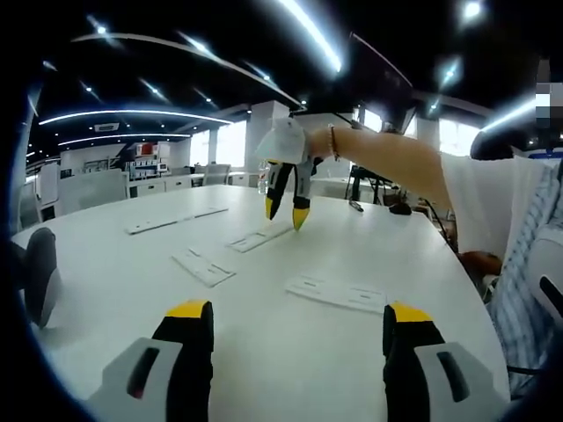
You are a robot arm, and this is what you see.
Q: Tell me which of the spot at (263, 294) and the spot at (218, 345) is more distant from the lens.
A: spot at (263, 294)
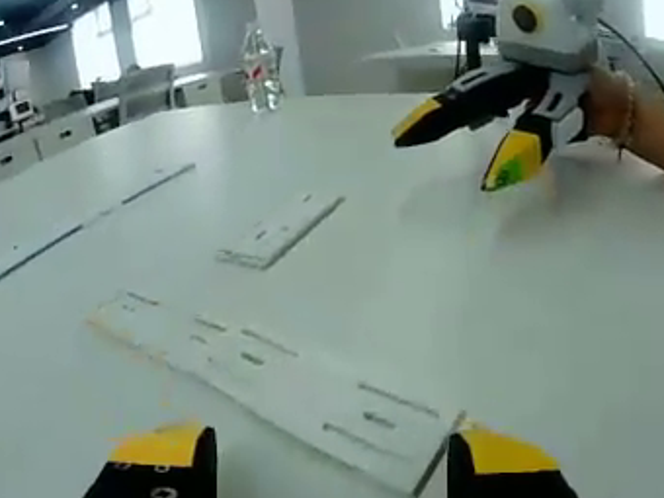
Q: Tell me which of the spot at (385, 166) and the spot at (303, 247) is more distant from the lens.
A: spot at (385, 166)
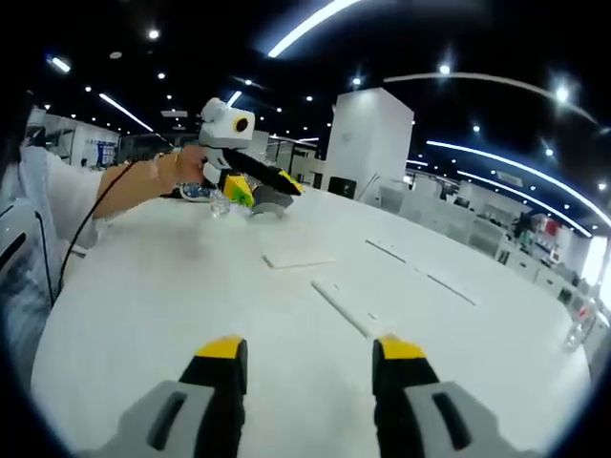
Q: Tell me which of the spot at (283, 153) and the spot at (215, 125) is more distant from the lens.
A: spot at (283, 153)
